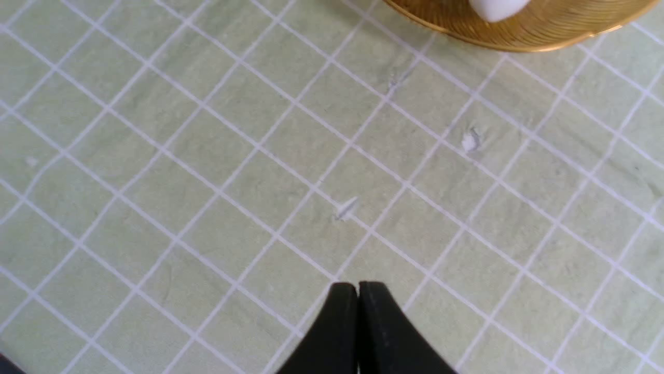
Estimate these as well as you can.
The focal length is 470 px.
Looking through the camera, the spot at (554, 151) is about 0.327 metres away.
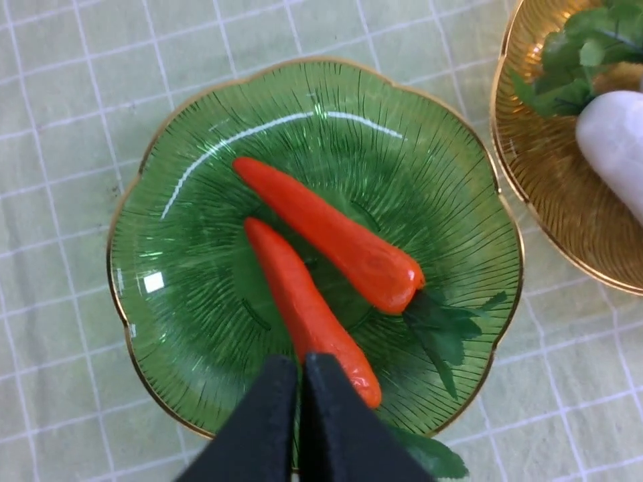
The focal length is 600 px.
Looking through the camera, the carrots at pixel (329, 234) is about 0.373 metres away.
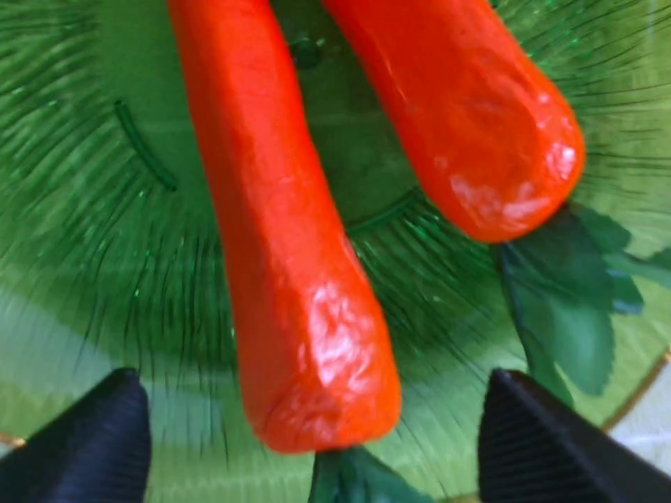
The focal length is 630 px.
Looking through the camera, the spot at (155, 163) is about 0.170 metres away.
